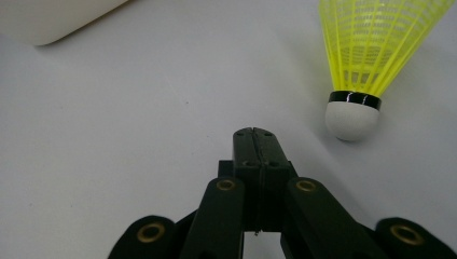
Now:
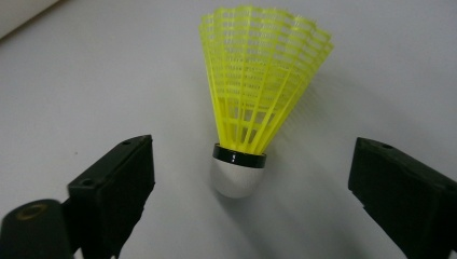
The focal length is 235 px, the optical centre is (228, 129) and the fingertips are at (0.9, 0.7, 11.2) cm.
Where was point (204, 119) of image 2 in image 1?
[308, 80]
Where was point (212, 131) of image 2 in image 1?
[317, 90]
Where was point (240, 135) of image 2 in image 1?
[361, 80]
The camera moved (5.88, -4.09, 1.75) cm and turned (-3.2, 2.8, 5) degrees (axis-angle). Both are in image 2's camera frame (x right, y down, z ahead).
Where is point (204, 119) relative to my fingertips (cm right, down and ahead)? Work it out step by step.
In image 1: (308, 80)
Lens distortion: small
Corrected for the turn = (308, 80) rotated by (3.2, -2.8, -5) degrees = (291, 61)
Shift in x = 291 - 204 = 87 px
Pixels from centre = 291 - 228 = 63 px
Depth = (focal length × move right - pixels from centre × move ahead) / shift = (235 × 5.88 - 63 × 1.75) / 87 = (1381.8 - 110.25) / 87 = 1271.55 / 87 = 14.6 cm
Right of the camera = (x - centre x) × depth / focal length = (204 - 228) × 14.6 / 235 = -1.5 cm
Down from the camera = (y - centre y) × depth / focal length = (119 - 129) × 14.6 / 235 = -0.6 cm
Offset = (right, down, depth) - fingertips = (-1.5, -0.6, 14.6) - (0.9, 0.7, 11.2) = (-2.4, -1.3, 3.4) cm
Between the fingers? no
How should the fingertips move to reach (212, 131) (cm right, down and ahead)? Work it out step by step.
In image 1: (317, 90)
Lens distortion: small
Corrected for the turn = (317, 90) rotated by (3.2, -2.8, -5) degrees = (301, 70)
Shift in x = 301 - 212 = 89 px
Pixels from centre = 301 - 228 = 73 px
Depth = (focal length × move right - pixels from centre × move ahead) / shift = (235 × 5.88 - 73 × 1.75) / 89 = (1381.8 - 127.75) / 89 = 1254.05 / 89 = 14.1 cm
Right of the camera = (x - centre x) × depth / focal length = (212 - 228) × 14.1 / 235 = -1.0 cm
Down from the camera = (y - centre y) × depth / focal length = (131 - 129) × 14.1 / 235 = 0.1 cm
Offset = (right, down, depth) - fingertips = (-1.0, 0.1, 14.1) - (0.9, 0.7, 11.2) = (-1.9, -0.6, 2.9) cm
Between the fingers? no
